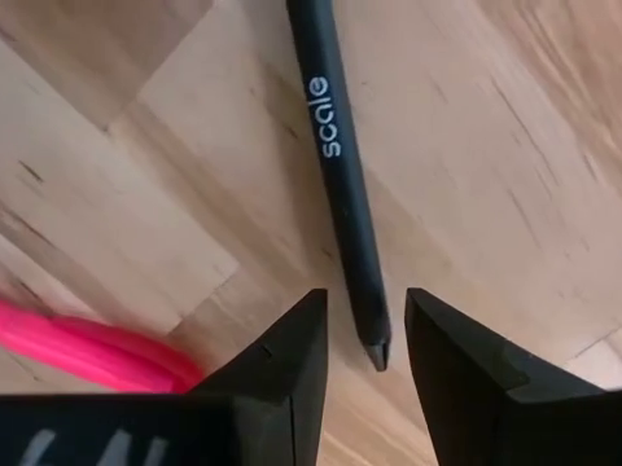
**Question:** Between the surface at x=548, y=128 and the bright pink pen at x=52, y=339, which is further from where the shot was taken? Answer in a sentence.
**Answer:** Of the bright pink pen at x=52, y=339 and the surface at x=548, y=128, the one with the larger depth is the bright pink pen at x=52, y=339.

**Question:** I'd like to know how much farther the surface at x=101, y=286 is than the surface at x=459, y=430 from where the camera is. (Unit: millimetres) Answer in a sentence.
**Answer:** Seen from the camera, the surface at x=101, y=286 lies further off than the surface at x=459, y=430 by about 53 millimeters.

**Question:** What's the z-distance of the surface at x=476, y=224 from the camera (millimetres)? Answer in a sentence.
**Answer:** The surface at x=476, y=224 is at a depth of 110 millimeters.

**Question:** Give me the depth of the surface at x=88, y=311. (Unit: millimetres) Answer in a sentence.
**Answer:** From the lens, the surface at x=88, y=311 is about 128 millimeters away.

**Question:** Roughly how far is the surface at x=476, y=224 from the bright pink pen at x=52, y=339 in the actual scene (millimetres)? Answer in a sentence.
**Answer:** From the surface at x=476, y=224 to the bright pink pen at x=52, y=339 it is 123 millimeters.

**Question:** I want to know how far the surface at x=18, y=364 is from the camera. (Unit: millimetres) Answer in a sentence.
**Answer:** The z-distance from the camera to the surface at x=18, y=364 is 136 millimeters.

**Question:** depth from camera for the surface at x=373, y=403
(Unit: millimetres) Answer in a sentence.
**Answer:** Along the camera's viewing axis, the surface at x=373, y=403 is 131 millimeters out.

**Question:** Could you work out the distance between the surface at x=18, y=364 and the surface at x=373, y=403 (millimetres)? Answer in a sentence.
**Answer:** The vector from the surface at x=18, y=364 to the surface at x=373, y=403 has a length of 113 millimeters.

